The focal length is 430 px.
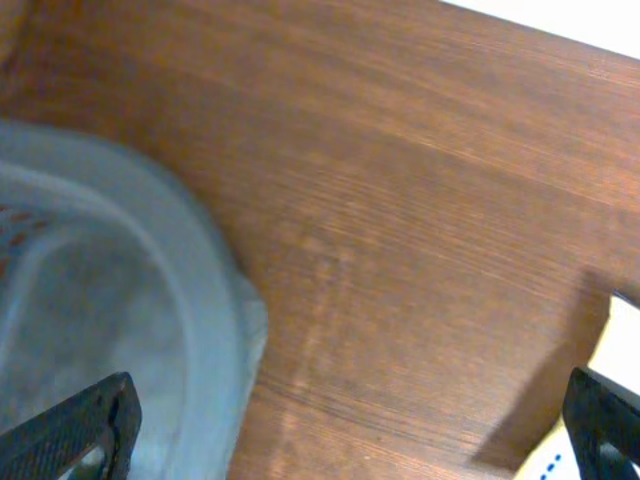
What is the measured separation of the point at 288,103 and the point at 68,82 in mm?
228

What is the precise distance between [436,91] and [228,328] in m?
0.369

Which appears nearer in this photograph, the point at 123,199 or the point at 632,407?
the point at 632,407

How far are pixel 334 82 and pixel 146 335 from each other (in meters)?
0.296

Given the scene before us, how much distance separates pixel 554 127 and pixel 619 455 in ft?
1.331

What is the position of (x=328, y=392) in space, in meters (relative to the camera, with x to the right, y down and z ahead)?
(0.009, 0.142, 0.402)

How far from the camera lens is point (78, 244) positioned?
0.400 m

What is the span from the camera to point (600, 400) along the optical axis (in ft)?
0.254

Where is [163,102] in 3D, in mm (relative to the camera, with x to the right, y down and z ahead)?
(-156, -139, 449)

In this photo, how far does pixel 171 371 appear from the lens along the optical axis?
1.273ft

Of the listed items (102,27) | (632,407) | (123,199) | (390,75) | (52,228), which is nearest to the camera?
(632,407)

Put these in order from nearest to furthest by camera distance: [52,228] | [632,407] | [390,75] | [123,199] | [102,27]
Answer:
[632,407], [123,199], [52,228], [390,75], [102,27]

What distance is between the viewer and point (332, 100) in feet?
1.415

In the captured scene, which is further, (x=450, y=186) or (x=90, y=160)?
(x=450, y=186)

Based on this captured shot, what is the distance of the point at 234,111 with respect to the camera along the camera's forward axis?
0.440 metres

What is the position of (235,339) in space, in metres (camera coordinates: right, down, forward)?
(-0.024, 0.029, 0.129)

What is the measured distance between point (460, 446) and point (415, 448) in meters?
0.042

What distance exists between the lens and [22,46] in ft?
1.545

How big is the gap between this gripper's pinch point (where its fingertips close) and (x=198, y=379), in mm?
54

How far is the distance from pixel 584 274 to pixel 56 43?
22.77 inches

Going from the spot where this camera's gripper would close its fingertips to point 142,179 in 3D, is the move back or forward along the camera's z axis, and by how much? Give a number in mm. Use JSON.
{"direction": "forward", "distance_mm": 43}

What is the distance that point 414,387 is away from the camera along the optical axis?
39.5 cm

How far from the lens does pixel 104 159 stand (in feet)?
0.465

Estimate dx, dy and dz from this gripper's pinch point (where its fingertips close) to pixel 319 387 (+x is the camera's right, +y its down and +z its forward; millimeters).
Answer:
(-7, 103, 309)

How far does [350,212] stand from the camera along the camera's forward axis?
0.418 meters

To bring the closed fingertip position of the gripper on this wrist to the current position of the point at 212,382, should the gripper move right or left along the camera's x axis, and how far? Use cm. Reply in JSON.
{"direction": "left", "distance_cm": 3.8}

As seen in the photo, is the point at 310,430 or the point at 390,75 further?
the point at 390,75
